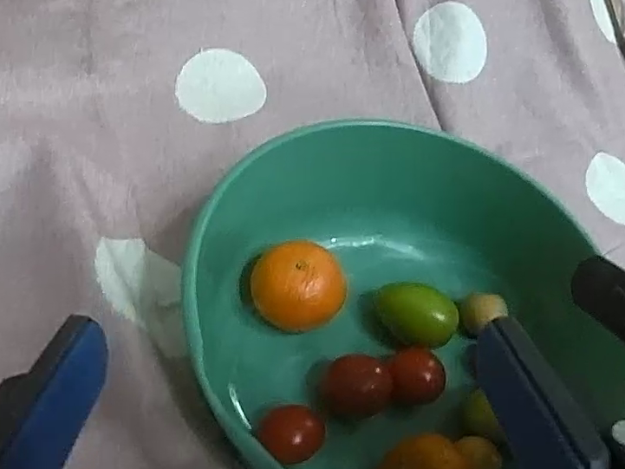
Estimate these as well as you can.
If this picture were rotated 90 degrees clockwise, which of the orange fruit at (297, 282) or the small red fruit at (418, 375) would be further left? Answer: the small red fruit
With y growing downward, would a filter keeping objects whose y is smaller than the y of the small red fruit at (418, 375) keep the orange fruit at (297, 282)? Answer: yes
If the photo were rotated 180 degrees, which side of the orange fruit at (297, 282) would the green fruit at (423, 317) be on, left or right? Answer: left
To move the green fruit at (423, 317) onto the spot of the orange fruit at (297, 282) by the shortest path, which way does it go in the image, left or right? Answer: left
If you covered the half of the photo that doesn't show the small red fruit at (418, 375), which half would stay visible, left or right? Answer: right
